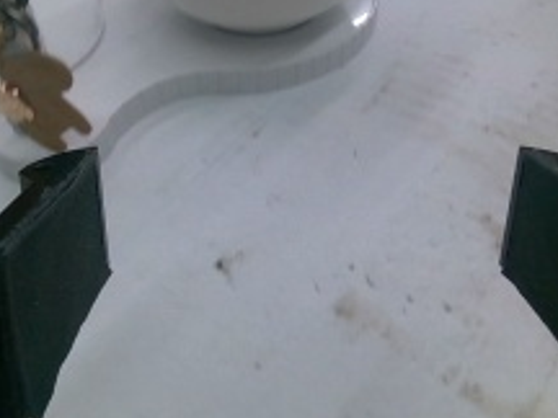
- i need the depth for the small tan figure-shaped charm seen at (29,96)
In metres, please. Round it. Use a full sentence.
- The z-distance from the camera to the small tan figure-shaped charm seen at (29,96) is 0.22 m.
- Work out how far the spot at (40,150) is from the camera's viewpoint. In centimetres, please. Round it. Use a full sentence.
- The distance between the lens and the spot at (40,150) is 24 cm.
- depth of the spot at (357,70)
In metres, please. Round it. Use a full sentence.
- The distance between the lens and the spot at (357,70) is 0.30 m.
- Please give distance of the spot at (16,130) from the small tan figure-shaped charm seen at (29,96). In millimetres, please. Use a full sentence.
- The distance from the spot at (16,130) to the small tan figure-shaped charm seen at (29,96) is 43 mm.
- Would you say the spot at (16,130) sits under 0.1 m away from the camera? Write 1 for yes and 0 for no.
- 0
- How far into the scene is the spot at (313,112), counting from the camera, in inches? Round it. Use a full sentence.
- The spot at (313,112) lies at roughly 11 in from the camera.
